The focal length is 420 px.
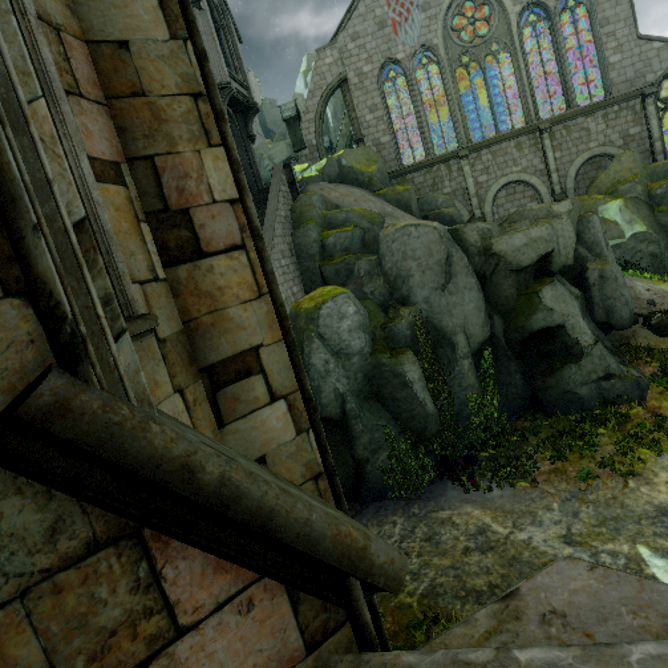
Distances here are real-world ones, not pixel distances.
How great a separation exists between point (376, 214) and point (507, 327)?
9436 mm

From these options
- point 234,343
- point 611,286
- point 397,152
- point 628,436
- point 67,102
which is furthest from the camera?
point 397,152

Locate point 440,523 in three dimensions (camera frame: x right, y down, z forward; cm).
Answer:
(296, 530, 1239)

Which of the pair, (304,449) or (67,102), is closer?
(67,102)

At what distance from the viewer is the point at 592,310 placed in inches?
684

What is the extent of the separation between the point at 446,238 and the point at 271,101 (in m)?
56.2

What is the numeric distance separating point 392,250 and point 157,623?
14606mm

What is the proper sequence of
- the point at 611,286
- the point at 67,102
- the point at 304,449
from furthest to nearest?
1. the point at 611,286
2. the point at 304,449
3. the point at 67,102

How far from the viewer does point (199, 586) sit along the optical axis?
1.72 meters

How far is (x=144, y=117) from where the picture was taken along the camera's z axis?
130 inches

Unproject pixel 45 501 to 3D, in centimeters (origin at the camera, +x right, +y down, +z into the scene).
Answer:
(-97, 56, 143)

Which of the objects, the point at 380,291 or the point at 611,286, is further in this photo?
the point at 611,286

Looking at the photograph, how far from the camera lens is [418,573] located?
1061 centimetres

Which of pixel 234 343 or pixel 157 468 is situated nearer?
pixel 157 468

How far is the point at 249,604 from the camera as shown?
183 centimetres

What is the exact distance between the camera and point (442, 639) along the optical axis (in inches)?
78.0

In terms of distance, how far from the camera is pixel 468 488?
1326cm

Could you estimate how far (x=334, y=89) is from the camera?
28.2 meters

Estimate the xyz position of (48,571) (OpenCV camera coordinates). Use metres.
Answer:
(-0.96, 0.79, 1.44)

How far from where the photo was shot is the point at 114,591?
1.55 meters

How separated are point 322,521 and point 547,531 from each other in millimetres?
11415

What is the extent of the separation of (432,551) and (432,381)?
5.35 m

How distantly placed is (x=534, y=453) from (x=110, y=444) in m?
15.1
